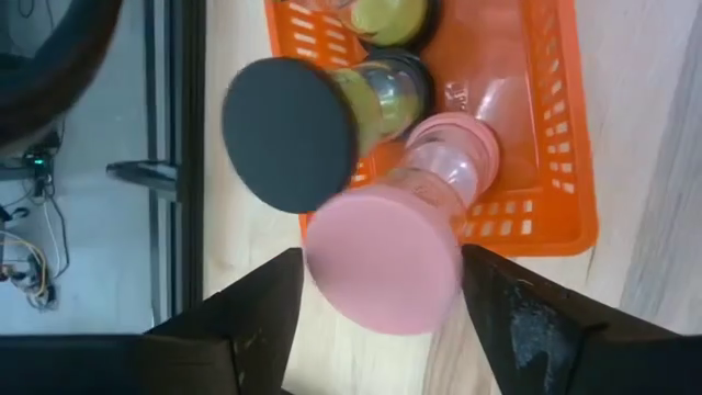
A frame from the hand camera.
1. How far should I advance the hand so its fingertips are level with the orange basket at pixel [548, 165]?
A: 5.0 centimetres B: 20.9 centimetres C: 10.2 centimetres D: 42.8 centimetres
A: 5.0 centimetres
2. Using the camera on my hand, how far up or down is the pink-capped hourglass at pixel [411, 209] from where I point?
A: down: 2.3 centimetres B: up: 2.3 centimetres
B: up: 2.3 centimetres
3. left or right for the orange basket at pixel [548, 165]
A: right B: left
A: right
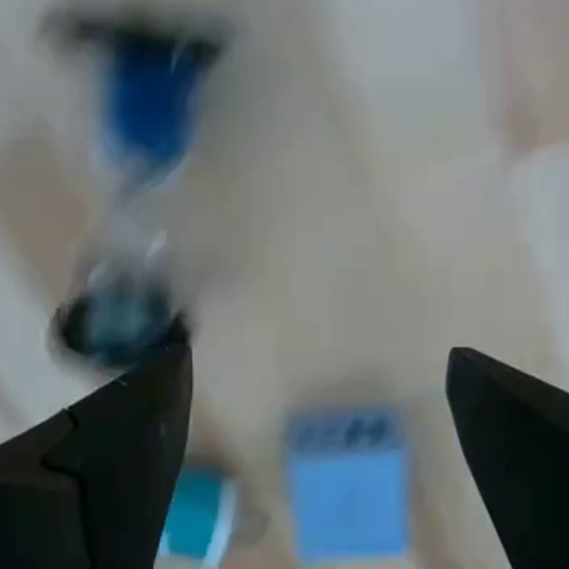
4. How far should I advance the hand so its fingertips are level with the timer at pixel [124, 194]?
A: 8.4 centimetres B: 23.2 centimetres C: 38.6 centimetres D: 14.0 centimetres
A: 8.4 centimetres
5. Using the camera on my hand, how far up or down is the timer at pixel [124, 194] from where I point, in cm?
Up: 1.8 centimetres
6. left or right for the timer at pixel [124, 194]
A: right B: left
B: left
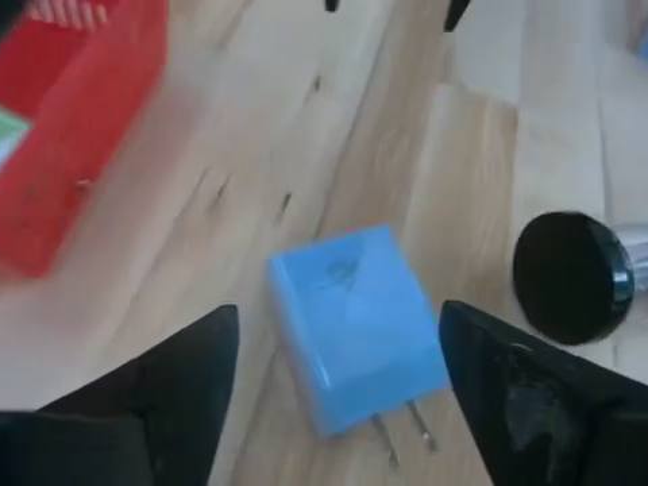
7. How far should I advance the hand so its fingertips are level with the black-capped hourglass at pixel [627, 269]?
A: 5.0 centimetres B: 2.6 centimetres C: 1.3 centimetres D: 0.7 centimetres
B: 2.6 centimetres
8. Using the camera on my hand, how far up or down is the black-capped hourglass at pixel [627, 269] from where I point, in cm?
Up: 0.4 centimetres
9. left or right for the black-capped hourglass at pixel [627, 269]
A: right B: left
A: right
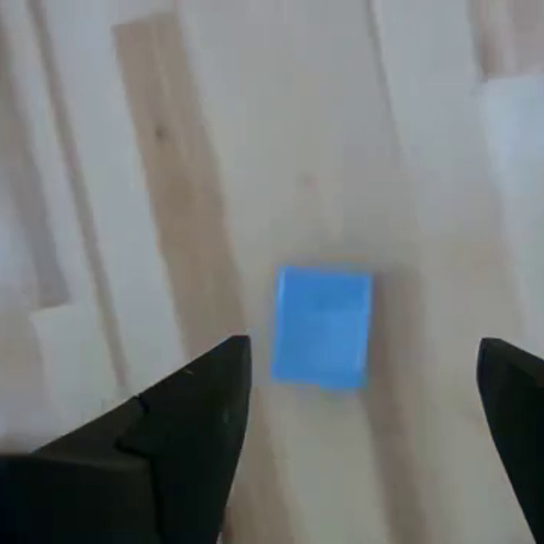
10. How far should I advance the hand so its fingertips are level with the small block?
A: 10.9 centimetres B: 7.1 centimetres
A: 10.9 centimetres
